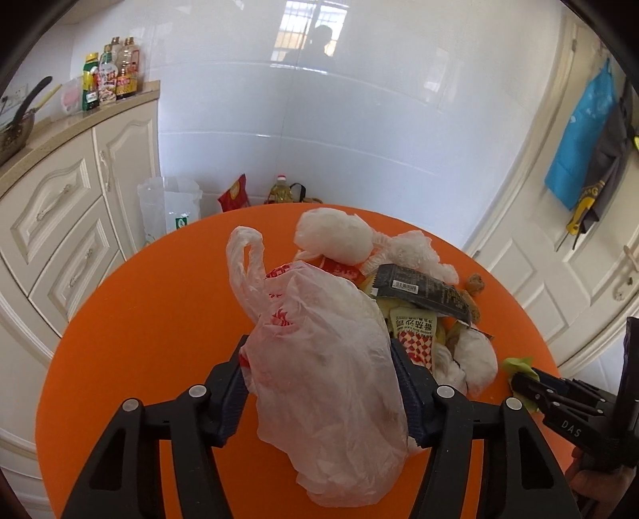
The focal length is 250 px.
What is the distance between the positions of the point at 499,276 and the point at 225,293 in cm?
140.2

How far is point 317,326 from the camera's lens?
0.096 metres

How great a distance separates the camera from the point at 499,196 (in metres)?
1.073

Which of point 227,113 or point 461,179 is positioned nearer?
point 227,113

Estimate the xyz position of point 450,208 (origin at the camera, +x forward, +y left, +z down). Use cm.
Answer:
(116.2, -71.1, -35.0)

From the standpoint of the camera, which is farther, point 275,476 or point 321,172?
point 321,172

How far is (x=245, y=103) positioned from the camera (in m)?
0.766

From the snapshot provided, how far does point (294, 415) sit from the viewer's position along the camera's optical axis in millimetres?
89

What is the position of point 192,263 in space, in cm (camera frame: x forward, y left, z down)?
(24.7, 13.7, -1.2)

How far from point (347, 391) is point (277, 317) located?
0.136 ft

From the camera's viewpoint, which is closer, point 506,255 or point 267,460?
point 267,460

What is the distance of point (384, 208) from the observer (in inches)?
46.03

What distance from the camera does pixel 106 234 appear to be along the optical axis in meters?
0.628

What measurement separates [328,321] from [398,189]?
113.9 cm

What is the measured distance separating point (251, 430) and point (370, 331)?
13.2cm

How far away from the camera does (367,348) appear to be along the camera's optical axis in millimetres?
95

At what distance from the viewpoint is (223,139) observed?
0.868m

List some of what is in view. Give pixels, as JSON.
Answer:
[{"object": "black wrapper", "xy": [423, 290]}, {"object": "red-checked sachet", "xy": [415, 339]}]
